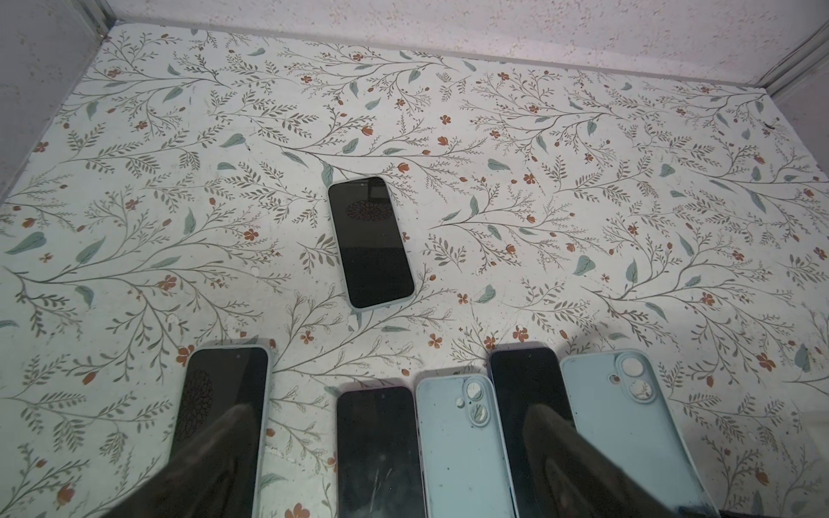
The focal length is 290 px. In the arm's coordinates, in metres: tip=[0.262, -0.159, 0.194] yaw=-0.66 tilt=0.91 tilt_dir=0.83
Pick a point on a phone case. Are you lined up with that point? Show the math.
Phone case: at (467, 481)
Where the gripper would land if lowered straight down: (366, 410)
Offset right in the picture ≈ 0.089 m
Offset up in the picture ≈ -0.053 m
Picture right, in the arm's axes = (cos(yaw), sin(yaw)) = (cos(-0.66), sin(-0.66)) = (0.790, -0.613)
Picture up, in the arm's axes = (-sin(yaw), cos(yaw)) = (0.613, 0.790)
Move = offset right × picture right + offset up × picture up = 0.089 × (0.790, -0.613) + (-0.053) × (0.613, 0.790) = (0.038, -0.096) m
Target = tip + move = (0.262, -0.159) + (0.038, -0.096) = (0.300, -0.255) m
Distance to move = √(0.038² + (-0.096)²) = 0.103 m
Lined up (within 0.02 m)? 0.103 ≥ 0.02, so no
